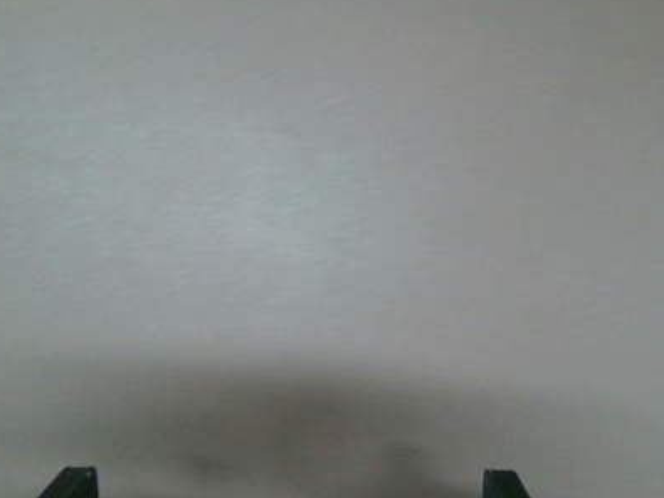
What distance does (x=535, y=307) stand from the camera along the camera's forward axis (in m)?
0.23

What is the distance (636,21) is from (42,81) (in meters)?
0.21

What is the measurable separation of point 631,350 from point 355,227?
0.10 m

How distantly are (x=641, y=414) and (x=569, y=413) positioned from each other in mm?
26

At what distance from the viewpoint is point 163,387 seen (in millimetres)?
214

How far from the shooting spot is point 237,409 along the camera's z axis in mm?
216

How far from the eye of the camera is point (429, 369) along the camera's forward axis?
22.1cm

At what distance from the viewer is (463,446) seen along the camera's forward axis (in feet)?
0.72

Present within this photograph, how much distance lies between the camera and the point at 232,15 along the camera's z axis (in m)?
0.23

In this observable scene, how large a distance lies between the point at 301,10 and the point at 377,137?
52 millimetres

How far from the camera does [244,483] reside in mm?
214

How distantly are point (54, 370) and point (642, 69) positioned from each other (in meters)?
0.23

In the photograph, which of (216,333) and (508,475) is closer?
(508,475)

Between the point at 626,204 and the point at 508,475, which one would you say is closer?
the point at 508,475

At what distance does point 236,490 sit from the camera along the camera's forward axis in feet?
0.70

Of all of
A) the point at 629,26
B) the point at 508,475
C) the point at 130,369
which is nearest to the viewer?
the point at 508,475

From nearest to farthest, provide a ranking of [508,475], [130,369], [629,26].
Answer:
[508,475]
[130,369]
[629,26]

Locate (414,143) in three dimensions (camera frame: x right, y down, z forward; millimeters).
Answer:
(29, -36, 226)

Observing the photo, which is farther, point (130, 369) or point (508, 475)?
point (130, 369)

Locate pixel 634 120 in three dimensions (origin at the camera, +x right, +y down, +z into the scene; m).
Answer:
(0.109, -0.046, 0.232)

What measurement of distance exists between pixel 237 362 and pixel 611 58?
0.17 m

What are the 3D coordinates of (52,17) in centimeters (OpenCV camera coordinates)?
(-9.6, -7.9, 22.1)

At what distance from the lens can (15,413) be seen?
0.691ft
